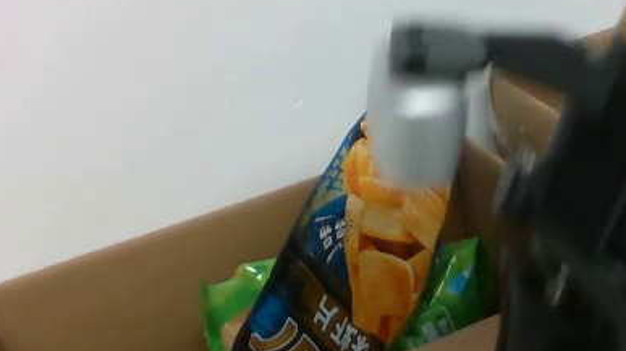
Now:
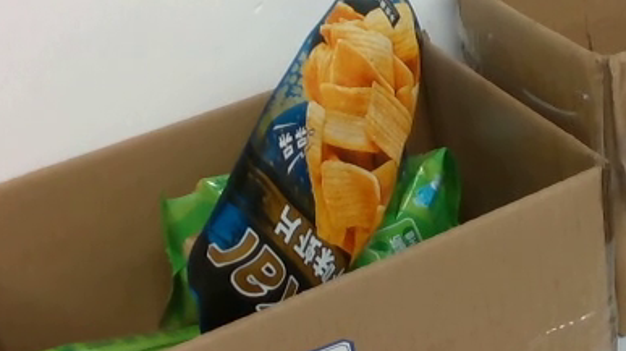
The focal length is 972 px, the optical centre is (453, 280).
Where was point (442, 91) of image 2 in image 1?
[475, 182]
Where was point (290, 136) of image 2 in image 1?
[330, 228]
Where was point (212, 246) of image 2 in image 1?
[254, 336]
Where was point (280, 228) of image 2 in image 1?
[318, 317]
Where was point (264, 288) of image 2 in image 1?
out of view
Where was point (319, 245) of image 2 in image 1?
[355, 332]
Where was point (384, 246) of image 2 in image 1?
[416, 332]
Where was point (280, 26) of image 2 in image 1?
[320, 119]
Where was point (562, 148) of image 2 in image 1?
hidden
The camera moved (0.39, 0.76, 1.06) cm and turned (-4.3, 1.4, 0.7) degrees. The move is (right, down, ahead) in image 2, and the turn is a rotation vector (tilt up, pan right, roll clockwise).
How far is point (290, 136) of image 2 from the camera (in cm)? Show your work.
Same point in image 1: (330, 228)
Lens distortion: small
Without the rotation = (330, 228) rotated by (4.3, -1.4, -0.7) degrees = (304, 156)
Shift in y = 156 - 136 = 20 px
Pixels from centre = 156 - 280 = -124 px
Depth = (focal length · move down - pixels from centre · move ahead) / shift = (972 · 0.76 - (-124) · 1.06) / 20 = (738.72 - (-131.44)) / 20 = 870.16 / 20 = 43.5 cm
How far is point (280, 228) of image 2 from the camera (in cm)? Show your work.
Same point in image 1: (318, 317)
Lens distortion: small
Without the rotation = (318, 317) rotated by (4.3, -1.4, -0.7) degrees = (294, 246)
Shift in y = 246 - 228 = 18 px
Pixels from centre = 246 - 280 = -34 px
Depth = (focal length · move down - pixels from centre · move ahead) / shift = (972 · 0.76 - (-34) · 1.06) / 18 = (738.72 - (-36.04)) / 18 = 774.76 / 18 = 43.0 cm
